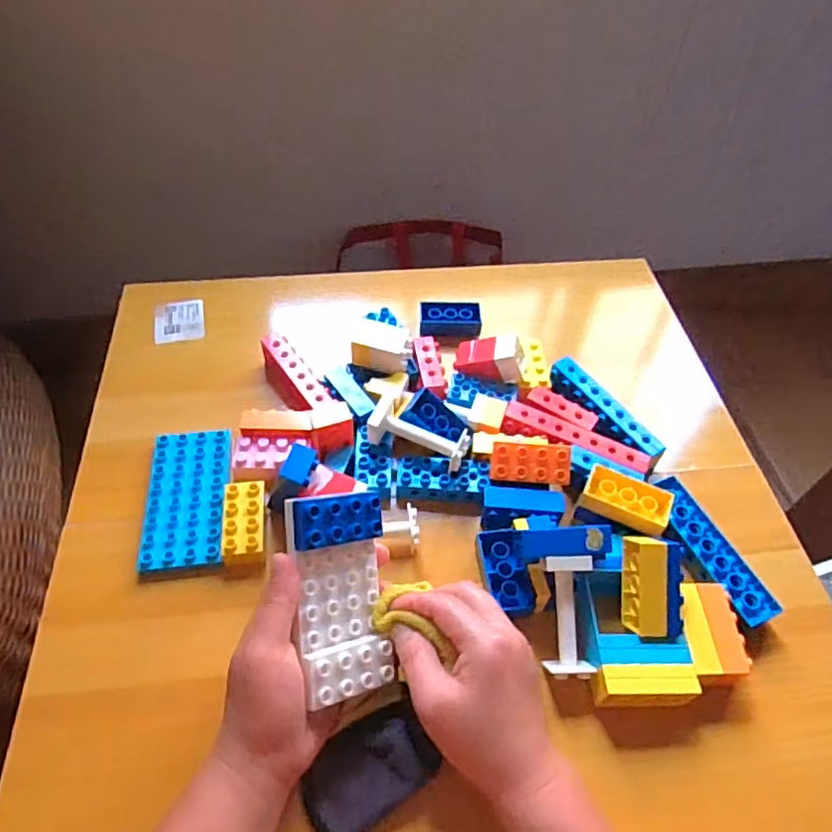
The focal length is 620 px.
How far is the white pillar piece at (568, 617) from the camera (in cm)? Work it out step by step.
Edge pixels: (569, 557), (569, 676)
Real size ≈ 8.3 cm
Size in the image = 676 − 557 = 119 px
Distance = focal length × real size / size in the image = 620 × 8.3 / 119 = 43.2 cm
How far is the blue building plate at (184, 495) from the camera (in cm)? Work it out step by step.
Edge pixels: (192, 432), (177, 572)
Real size ≈ 11.6 cm
Size in the image = √((192 − 177)² + (572 − 432)²) = 141 px
Distance = focal length × real size / size in the image = 620 × 11.6 / 141 = 51.0 cm
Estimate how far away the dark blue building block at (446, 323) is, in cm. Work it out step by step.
Edge pixels: (419, 320), (481, 321)
Real size ≈ 6.4 cm
Size in the image = √((481 − 419)² + (321 − 320)²) = 62 px
Distance = focal length × real size / size in the image = 620 × 6.4 / 62 = 64.0 cm
